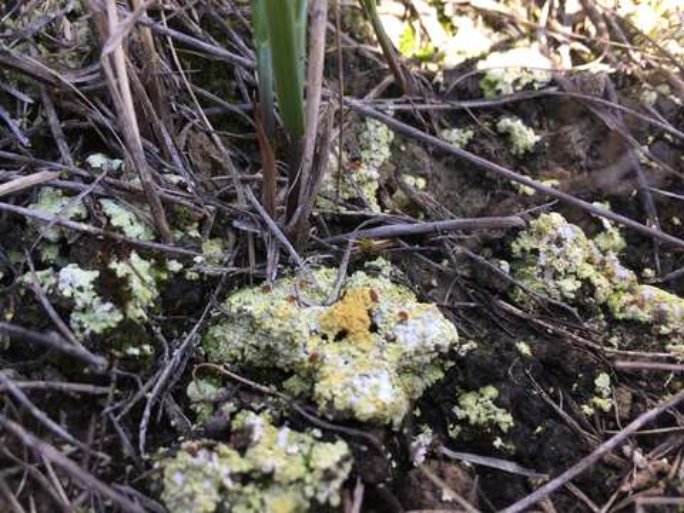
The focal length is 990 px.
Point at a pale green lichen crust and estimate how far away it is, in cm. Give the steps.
Pixel: (338, 342)
Opposite edges: (215, 322), (443, 359)
Apparent size = √((443 - 215)² + (359 - 322)²) = 231 px
Physical size ≈ 3.5 cm
Distance from the camera = focal length · physical size / apparent size = 990 · 3.5 / 231 = 15.0 cm
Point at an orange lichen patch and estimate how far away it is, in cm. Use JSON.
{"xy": [349, 317], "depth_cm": 15.2}
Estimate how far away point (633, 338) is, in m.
0.17
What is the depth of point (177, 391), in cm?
14.8
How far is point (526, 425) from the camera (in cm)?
15.2
